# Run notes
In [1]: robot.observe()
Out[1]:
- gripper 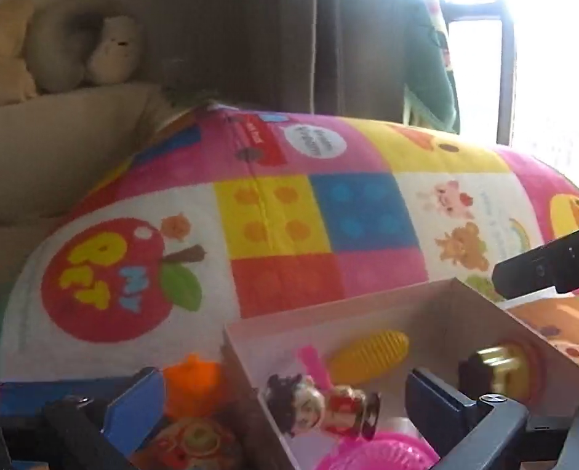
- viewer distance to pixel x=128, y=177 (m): 0.489
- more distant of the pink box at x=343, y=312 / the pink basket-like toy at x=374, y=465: pink box
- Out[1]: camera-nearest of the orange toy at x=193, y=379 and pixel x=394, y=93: orange toy at x=193, y=379
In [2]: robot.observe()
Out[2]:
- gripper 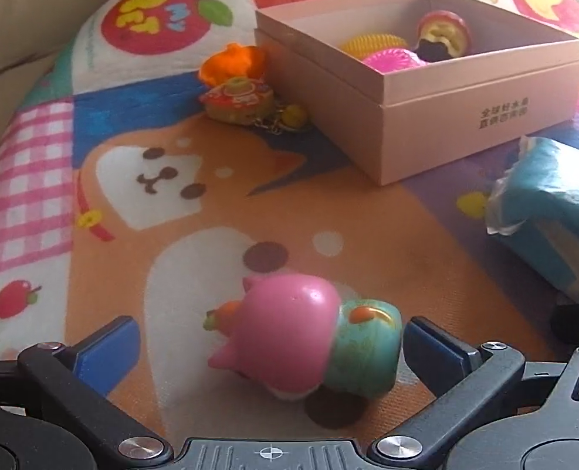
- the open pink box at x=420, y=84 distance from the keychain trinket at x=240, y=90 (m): 0.156
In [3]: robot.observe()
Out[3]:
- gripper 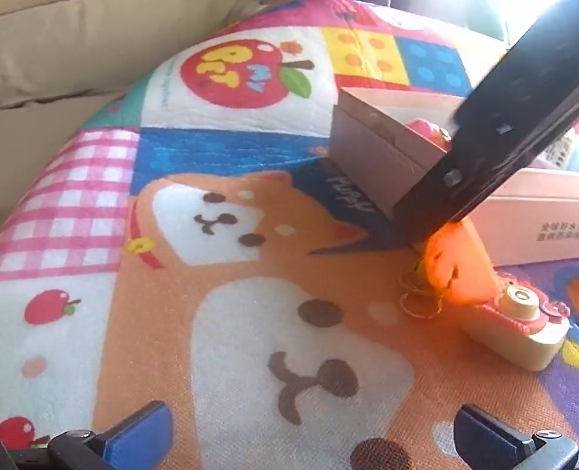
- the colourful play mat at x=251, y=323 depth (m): 0.209
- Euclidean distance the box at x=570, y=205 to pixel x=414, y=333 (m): 0.149
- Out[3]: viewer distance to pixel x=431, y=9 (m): 1.111
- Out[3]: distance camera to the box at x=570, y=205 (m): 0.250
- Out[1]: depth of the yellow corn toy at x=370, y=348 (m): 0.336
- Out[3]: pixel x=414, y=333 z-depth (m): 0.210
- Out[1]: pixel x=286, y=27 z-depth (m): 0.775
